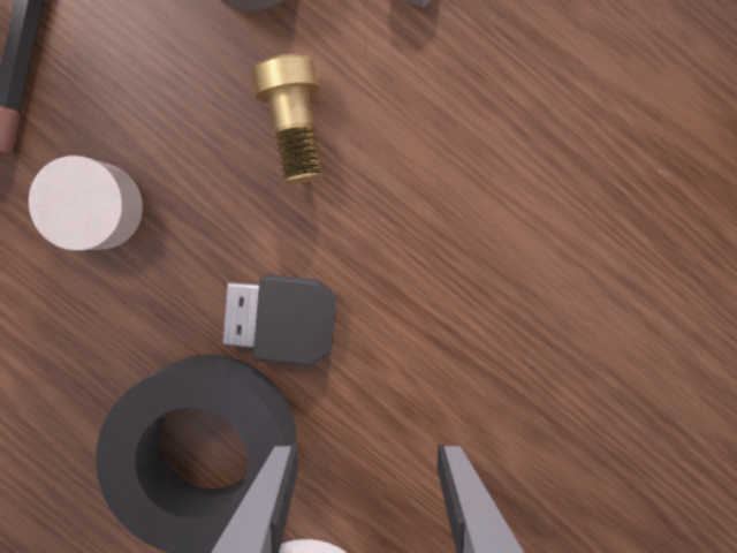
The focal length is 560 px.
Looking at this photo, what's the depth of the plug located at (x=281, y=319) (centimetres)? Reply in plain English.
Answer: I'd estimate 16.5 centimeters.
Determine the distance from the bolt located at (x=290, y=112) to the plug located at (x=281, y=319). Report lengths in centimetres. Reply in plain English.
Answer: Approximately 5.9 centimeters.
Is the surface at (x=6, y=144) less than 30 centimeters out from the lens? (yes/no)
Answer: Yes
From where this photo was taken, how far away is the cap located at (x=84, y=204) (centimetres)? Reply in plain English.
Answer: Maybe 15.7 centimeters.
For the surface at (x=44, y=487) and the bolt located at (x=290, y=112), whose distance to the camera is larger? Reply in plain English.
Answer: The surface at (x=44, y=487) is farther.
